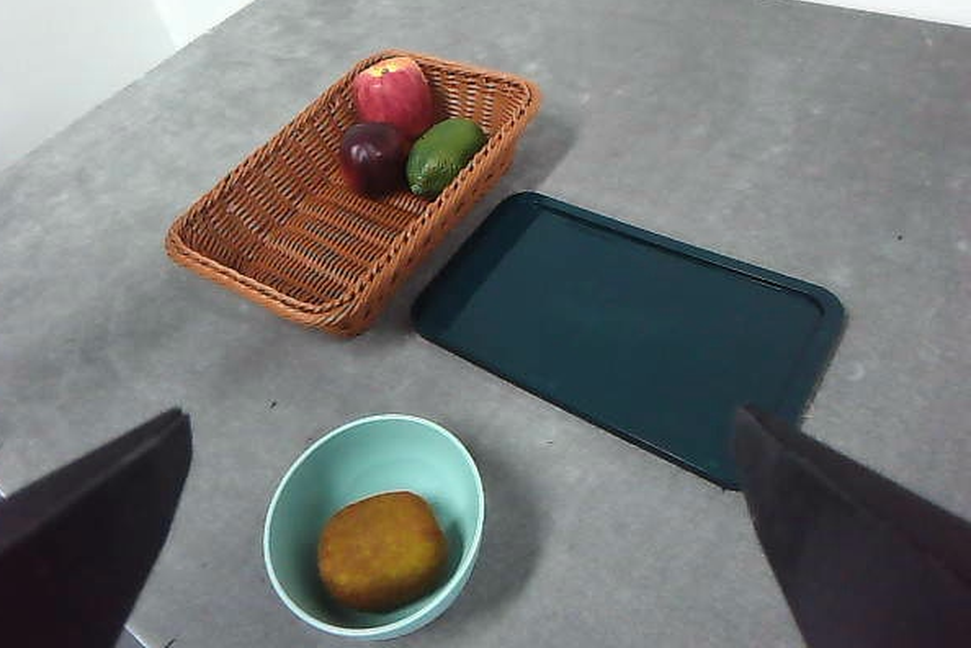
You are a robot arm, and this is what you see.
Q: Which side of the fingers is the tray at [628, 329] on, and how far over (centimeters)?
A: right by 11.5 cm
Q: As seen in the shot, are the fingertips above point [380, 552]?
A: yes
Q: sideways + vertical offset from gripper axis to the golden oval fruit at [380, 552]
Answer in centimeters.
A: left by 4.3 cm, then down by 21.8 cm
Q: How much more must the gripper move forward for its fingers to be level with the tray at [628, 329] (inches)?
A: 13.8 in
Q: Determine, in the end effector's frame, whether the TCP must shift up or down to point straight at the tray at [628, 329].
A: down
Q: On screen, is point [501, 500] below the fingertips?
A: yes
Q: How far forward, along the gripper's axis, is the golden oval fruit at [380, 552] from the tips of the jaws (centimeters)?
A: 20.4 cm
